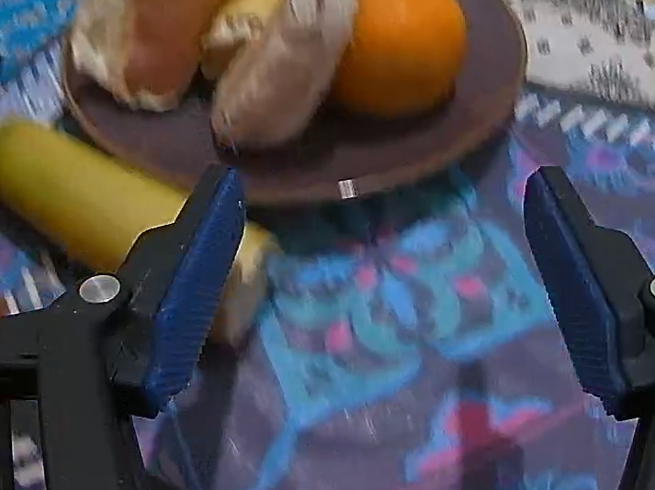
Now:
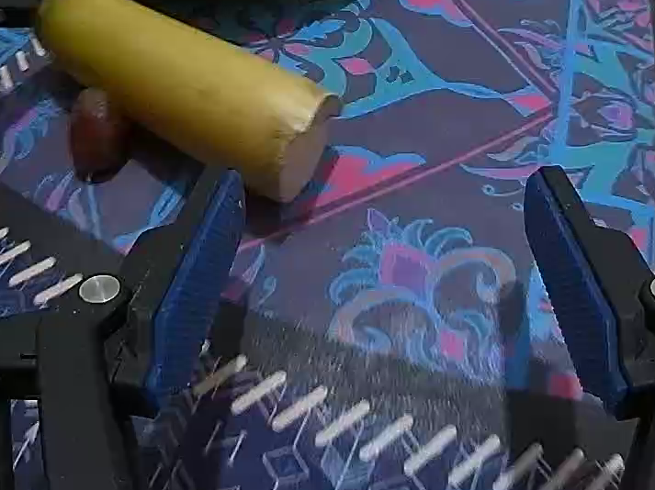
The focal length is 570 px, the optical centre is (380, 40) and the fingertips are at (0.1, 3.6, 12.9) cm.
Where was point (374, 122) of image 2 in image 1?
[493, 361]
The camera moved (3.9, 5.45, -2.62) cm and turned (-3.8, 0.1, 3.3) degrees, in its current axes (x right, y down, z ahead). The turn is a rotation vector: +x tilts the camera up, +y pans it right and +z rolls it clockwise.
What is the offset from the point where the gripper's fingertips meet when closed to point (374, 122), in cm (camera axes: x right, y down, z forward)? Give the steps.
Same point in image 1: (493, 361)
Lens distortion: too large to triangulate
Depth by eye ≈ 17.2 cm
Right of the camera = (x - centre x) · depth / focal length = (374 - 380) · 17.2 / 570 = -0.2 cm
Down from the camera = (y - centre y) · depth / focal length = (122 - 40) · 17.2 / 570 = 2.5 cm
Offset = (right, down, depth) - fingertips = (-0.2, 2.5, 17.2) - (0.1, 3.6, 12.9) = (-0.3, -1.1, 4.3) cm
Between the fingers? no
